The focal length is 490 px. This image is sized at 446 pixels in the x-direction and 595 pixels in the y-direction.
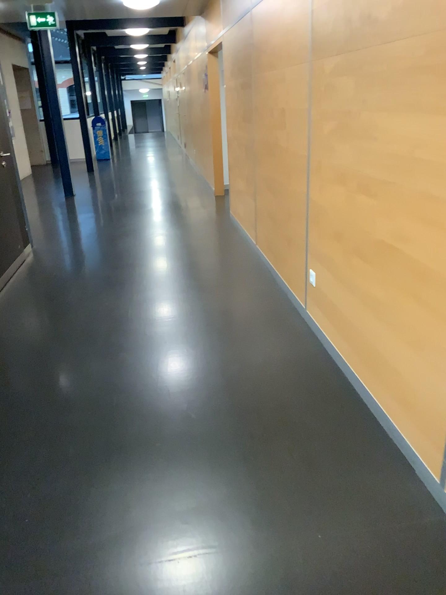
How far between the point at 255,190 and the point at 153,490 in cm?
306

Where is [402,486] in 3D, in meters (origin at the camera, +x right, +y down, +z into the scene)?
(0.68, 0.74, 1.87)

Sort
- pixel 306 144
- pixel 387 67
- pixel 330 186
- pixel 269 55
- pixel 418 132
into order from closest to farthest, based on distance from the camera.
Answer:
pixel 418 132
pixel 387 67
pixel 330 186
pixel 306 144
pixel 269 55

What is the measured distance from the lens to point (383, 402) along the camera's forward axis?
85.8 inches

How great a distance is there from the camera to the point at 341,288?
257 centimetres

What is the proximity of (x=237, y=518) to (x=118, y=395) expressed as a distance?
101 cm

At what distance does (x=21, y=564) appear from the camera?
162 cm

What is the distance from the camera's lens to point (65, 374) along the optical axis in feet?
9.03

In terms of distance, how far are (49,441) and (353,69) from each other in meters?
2.12

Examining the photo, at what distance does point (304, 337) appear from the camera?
3037 millimetres

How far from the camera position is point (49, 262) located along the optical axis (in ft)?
15.5

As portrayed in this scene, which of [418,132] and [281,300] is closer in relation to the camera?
[418,132]

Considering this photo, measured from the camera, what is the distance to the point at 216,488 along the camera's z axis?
1.90 metres

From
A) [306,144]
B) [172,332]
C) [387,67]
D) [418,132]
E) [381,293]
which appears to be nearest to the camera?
[418,132]

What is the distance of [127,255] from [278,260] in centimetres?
163

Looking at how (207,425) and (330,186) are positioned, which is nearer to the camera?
(207,425)

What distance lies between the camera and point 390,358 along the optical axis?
2066 mm

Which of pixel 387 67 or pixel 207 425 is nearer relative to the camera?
pixel 387 67

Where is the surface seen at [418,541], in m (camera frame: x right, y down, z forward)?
(0.65, 0.83, 1.63)

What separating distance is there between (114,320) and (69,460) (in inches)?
55.7

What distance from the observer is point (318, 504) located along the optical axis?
1.80 metres

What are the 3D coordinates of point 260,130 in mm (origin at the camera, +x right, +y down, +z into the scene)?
(312, -1314, 4031)

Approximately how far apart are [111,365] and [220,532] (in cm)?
135
